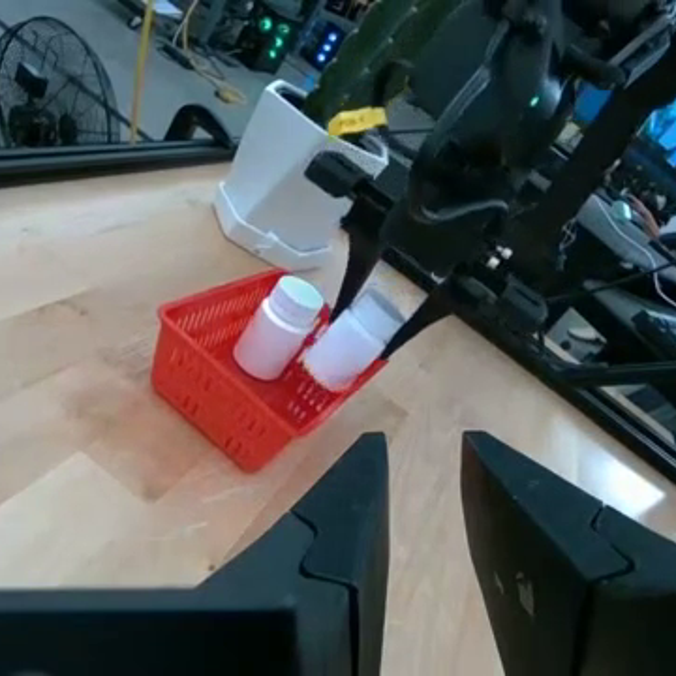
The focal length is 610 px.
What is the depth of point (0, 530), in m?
0.265
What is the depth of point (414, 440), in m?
0.509
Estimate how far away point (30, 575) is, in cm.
25.8
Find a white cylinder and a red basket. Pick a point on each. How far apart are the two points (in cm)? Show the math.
White cylinder: pixel (280, 322), depth ~ 41.7 cm
Red basket: pixel (252, 414), depth ~ 35.1 cm
Gap across the image ~ 5.6 cm
Depth gap = 41.7 - 35.1 = 6.6 cm
Distance = sqrt(gap across the image**2 + depth gap**2) = sqrt(5.6**2 + 6.6**2) = 8.7 cm
